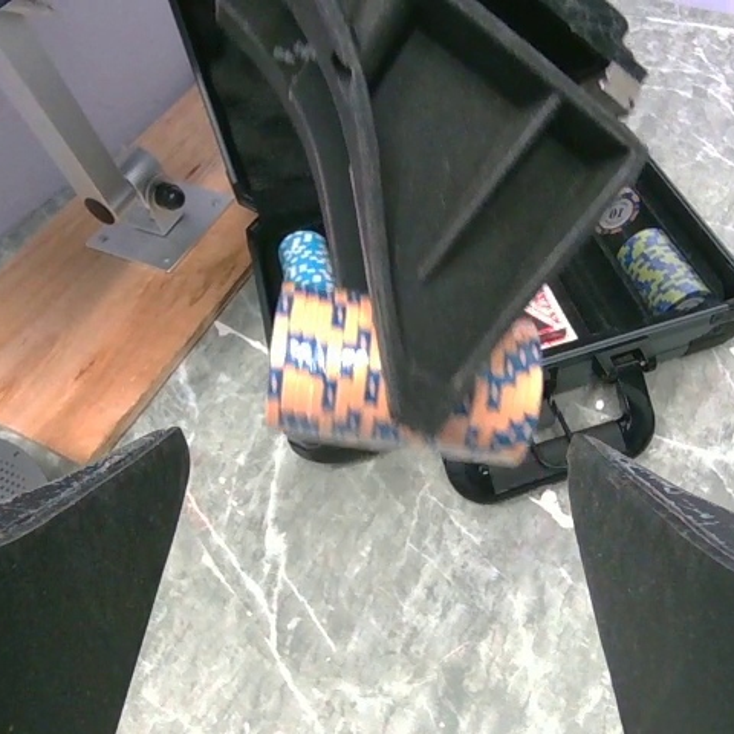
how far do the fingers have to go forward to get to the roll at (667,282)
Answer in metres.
Approximately 0.248 m.
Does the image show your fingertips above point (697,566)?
Yes.
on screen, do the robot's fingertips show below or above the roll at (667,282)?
Below.
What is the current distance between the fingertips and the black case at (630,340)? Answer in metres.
Approximately 0.309 m.
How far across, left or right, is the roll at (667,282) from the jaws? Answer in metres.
Right by 0.183 m.
